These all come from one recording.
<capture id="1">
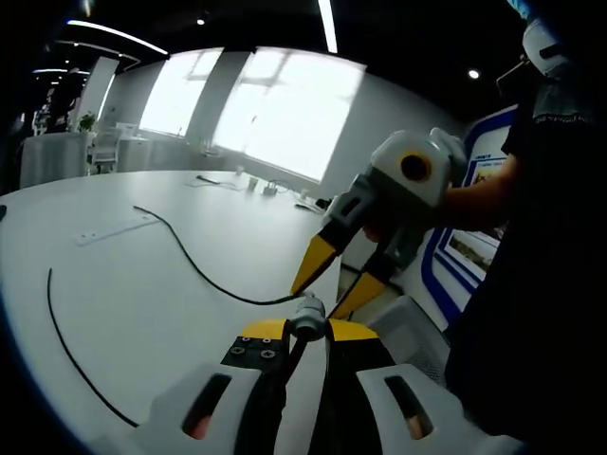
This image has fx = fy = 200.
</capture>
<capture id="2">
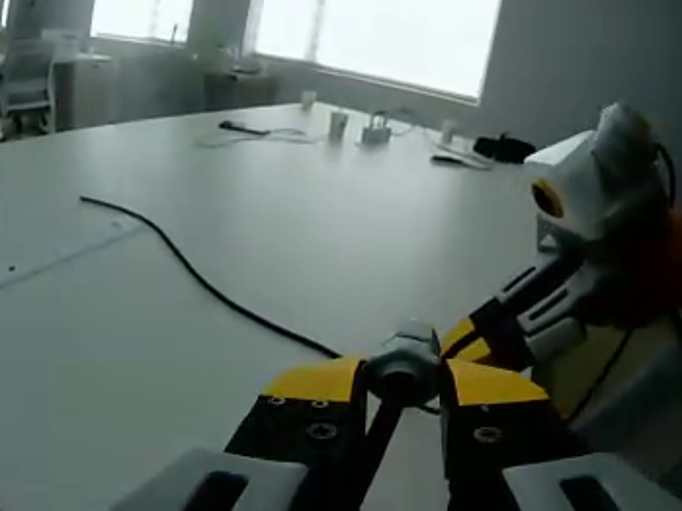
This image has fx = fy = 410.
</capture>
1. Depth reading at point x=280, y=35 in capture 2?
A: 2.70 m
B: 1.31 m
A
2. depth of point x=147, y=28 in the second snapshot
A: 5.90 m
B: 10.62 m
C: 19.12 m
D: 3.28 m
D
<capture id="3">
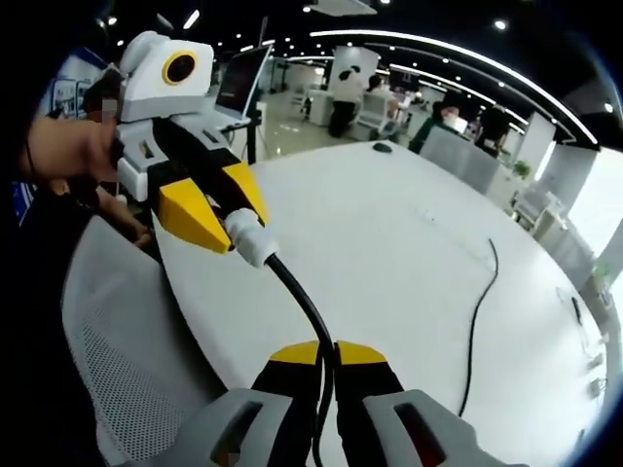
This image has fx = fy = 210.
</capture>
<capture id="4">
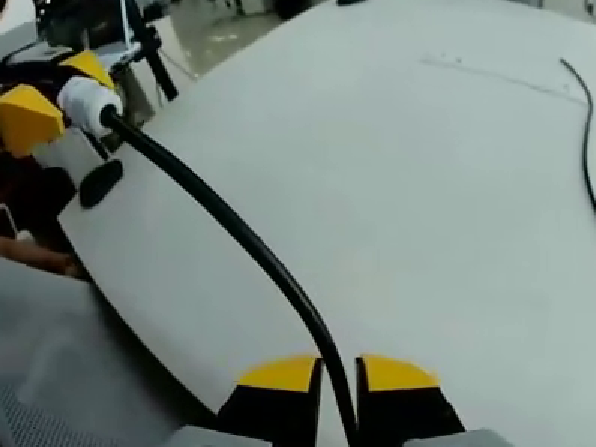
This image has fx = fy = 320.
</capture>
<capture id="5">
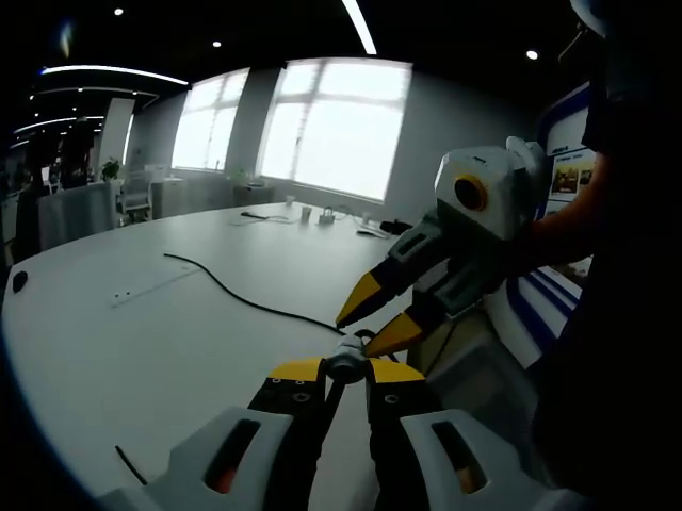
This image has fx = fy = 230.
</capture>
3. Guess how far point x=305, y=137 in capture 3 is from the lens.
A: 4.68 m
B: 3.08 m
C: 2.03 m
B
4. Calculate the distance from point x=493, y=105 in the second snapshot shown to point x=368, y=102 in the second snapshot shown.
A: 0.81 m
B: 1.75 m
A
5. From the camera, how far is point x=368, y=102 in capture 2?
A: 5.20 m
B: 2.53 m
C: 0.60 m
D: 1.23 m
B
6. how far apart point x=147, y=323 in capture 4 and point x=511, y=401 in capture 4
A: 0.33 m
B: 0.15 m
A
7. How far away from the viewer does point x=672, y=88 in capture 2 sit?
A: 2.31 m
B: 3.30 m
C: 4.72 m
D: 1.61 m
D
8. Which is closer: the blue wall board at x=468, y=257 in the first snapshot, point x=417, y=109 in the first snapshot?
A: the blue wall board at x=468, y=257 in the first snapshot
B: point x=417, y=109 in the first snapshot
A
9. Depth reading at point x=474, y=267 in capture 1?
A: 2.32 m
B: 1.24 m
B
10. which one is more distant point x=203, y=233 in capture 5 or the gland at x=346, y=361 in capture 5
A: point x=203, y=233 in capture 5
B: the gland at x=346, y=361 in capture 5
A
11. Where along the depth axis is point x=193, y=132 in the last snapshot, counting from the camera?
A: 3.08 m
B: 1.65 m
A
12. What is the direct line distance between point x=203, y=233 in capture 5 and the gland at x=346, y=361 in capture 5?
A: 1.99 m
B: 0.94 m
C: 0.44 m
B
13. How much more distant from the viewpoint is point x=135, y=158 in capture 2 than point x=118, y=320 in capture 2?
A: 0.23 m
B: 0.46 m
B
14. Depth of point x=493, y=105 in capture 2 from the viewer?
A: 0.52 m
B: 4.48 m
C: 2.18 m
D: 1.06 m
C
